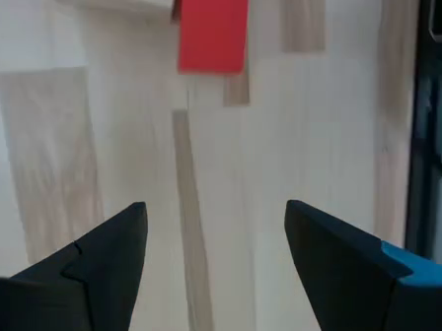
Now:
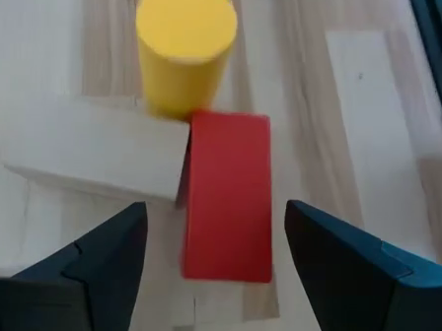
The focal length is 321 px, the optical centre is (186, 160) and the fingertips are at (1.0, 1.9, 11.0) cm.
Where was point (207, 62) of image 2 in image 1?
out of view
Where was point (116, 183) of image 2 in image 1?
out of view
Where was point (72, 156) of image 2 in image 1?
out of view
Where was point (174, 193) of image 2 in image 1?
[170, 5]
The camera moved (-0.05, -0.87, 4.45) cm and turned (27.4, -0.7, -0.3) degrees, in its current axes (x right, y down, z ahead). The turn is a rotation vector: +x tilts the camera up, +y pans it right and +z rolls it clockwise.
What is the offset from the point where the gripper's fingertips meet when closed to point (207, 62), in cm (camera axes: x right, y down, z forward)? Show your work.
Same point in image 1: out of view, so can't triangulate
Depth by eye ≈ 9.3 cm
Right of the camera = (x − centre x) × depth / focal length = (207 − 186) × 9.3 / 321 = 0.6 cm
Down from the camera = (y − centre y) × depth / focal length = (62 − 160) × 9.3 / 321 = -2.8 cm
Offset = (right, down, depth) − fingertips = (0.6, -2.8, 9.3) − (1.0, 1.9, 11.0) = (-0.4, -4.7, -1.7) cm
If I closed now, would that point be between the fingertips? no
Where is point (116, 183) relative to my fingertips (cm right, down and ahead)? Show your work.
Same point in image 1: out of view, so can't triangulate
Depth by eye ≈ 11.0 cm
Right of the camera = (x − centre x) × depth / focal length = (116 − 186) × 11.0 / 321 = -2.4 cm
Down from the camera = (y − centre y) × depth / focal length = (183 − 160) × 11.0 / 321 = 0.8 cm
Offset = (right, down, depth) − fingertips = (-2.4, 0.8, 11.0) − (1.0, 1.9, 11.0) = (-3.4, -1.1, 0.0) cm
If I closed now, would that point be between the fingertips? maybe
